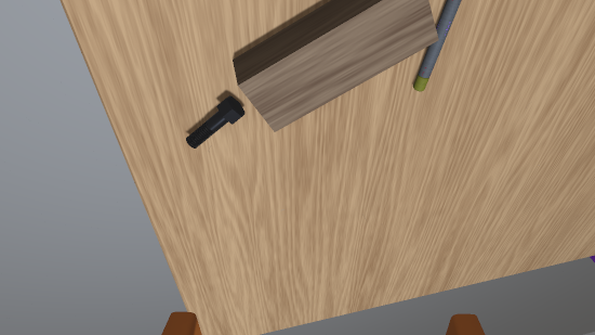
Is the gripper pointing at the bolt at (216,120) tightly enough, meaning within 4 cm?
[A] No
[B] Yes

[A]

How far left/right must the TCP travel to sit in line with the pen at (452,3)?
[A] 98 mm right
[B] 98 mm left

[A]

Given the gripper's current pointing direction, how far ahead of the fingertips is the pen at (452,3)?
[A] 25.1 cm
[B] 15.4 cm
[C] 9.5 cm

[A]

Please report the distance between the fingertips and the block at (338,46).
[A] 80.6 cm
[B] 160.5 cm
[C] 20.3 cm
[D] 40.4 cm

[C]

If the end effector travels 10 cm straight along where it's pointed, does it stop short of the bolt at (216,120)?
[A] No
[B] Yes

[B]

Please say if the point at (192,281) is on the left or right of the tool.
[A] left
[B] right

[A]

